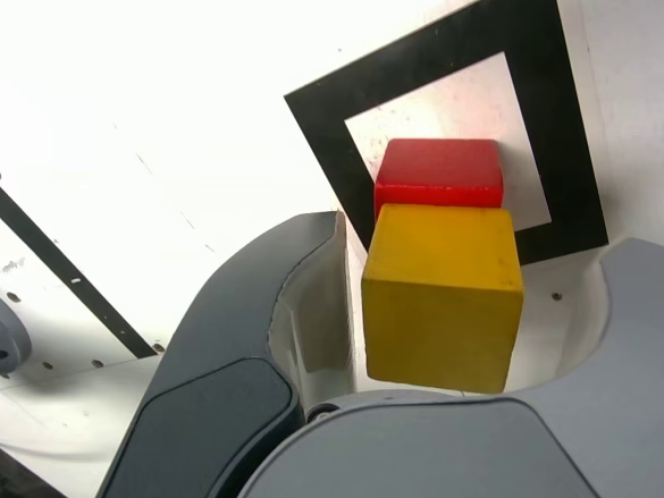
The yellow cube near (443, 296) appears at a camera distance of 4 inches.
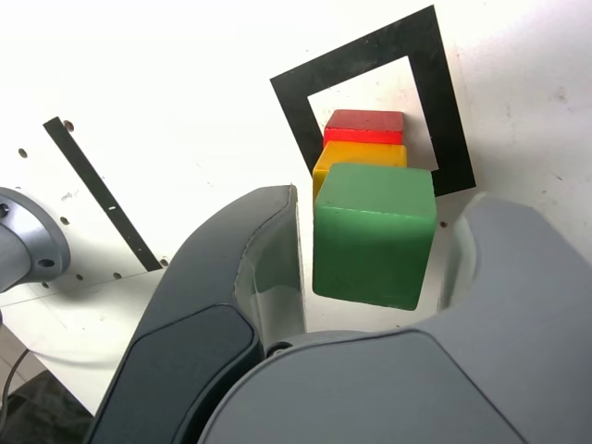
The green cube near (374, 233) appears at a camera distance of 4 inches.
